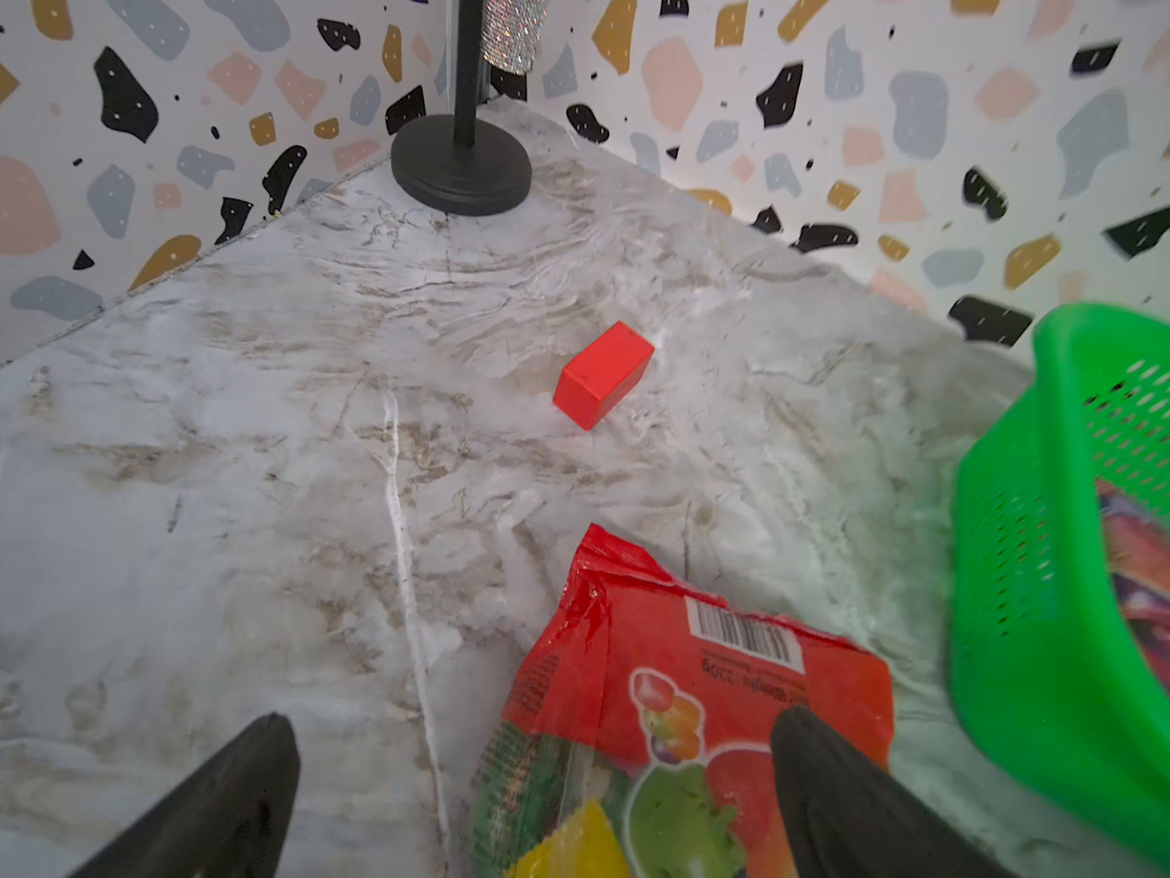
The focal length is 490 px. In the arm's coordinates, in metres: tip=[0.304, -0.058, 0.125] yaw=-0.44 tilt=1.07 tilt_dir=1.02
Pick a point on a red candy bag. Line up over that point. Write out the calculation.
Red candy bag: at (626, 775)
Going straight down, the gripper lands at: (470, 774)
Offset right in the image ≈ 0.042 m
Offset up in the image ≈ -0.002 m
Image right, in the arm's axes = (cos(yaw), sin(yaw)) = (cos(-0.44), sin(-0.44)) = (0.905, -0.426)
Image up, in the arm's axes = (-sin(yaw), cos(yaw)) = (0.426, 0.905)
Move = offset right · image right + offset up · image up = 0.042 · (0.905, -0.426) + (-0.002) · (0.426, 0.905) = (0.037, -0.020) m
Goal = tip + move = (0.304, -0.058) + (0.037, -0.020) = (0.341, -0.078) m
Distance to move = √(0.037² + (-0.020)²) = 0.042 m
Lined up to begin with (within 0.02 m)? 0.042 ≥ 0.02, so no
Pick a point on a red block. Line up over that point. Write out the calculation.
Red block: at (602, 373)
Going straight down, the gripper lands at: (470, 774)
Offset right in the image ≈ 0.057 m
Offset up in the image ≈ 0.177 m
Image right, in the arm's axes = (cos(yaw), sin(yaw)) = (cos(-0.44), sin(-0.44)) = (0.905, -0.426)
Image up, in the arm's axes = (-sin(yaw), cos(yaw)) = (0.426, 0.905)
Move = offset right · image right + offset up · image up = 0.057 · (0.905, -0.426) + 0.177 · (0.426, 0.905) = (0.127, 0.136) m
Goal = tip + move = (0.304, -0.058) + (0.127, 0.136) = (0.431, 0.078) m
Distance to move = √(0.127² + 0.136²) = 0.186 m
Lined up to begin with (within 0.02 m)? 0.186 ≥ 0.02, so no
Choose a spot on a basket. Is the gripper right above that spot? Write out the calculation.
Basket: at (1031, 565)
Going straight down, the gripper lands at: (470, 774)
Offset right in the image ≈ 0.224 m
Offset up in the image ≈ 0.070 m
Image right, in the arm's axes = (cos(yaw), sin(yaw)) = (cos(-0.44), sin(-0.44)) = (0.905, -0.426)
Image up, in the arm's axes = (-sin(yaw), cos(yaw)) = (0.426, 0.905)
Move = offset right · image right + offset up · image up = 0.224 · (0.905, -0.426) + 0.070 · (0.426, 0.905) = (0.233, -0.032) m
Goal = tip + move = (0.304, -0.058) + (0.233, -0.032) = (0.537, -0.090) m
Distance to move = √(0.233² + (-0.032)²) = 0.235 m
Lined up (within 0.02 m)? 0.235 ≥ 0.02, so no
